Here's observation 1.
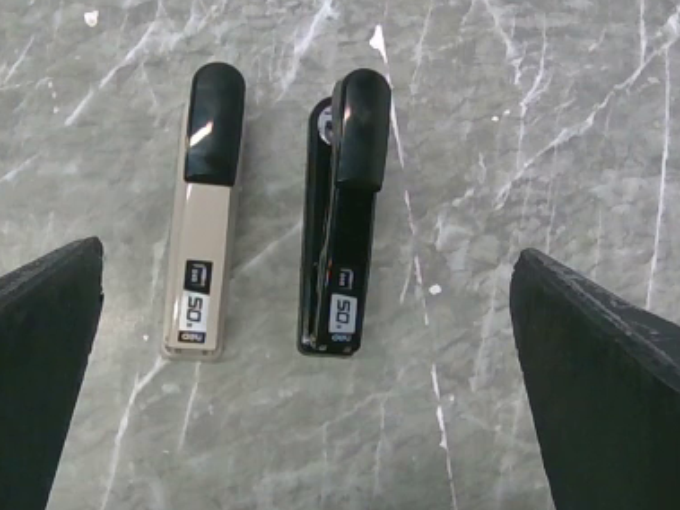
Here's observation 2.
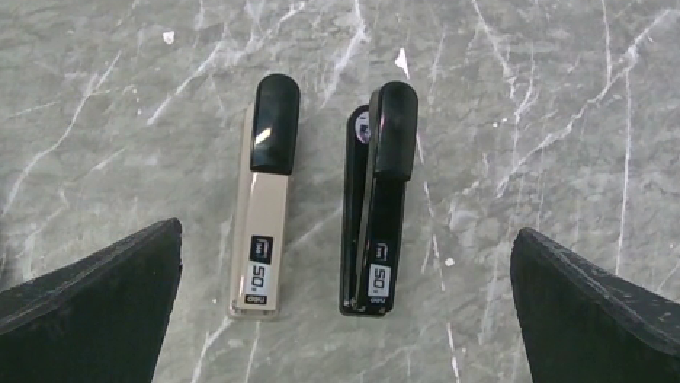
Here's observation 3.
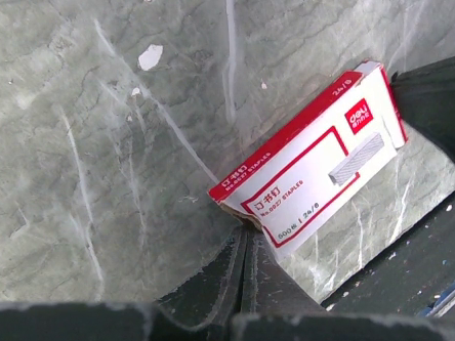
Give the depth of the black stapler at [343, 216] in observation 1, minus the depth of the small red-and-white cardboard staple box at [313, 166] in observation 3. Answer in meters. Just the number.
0.219
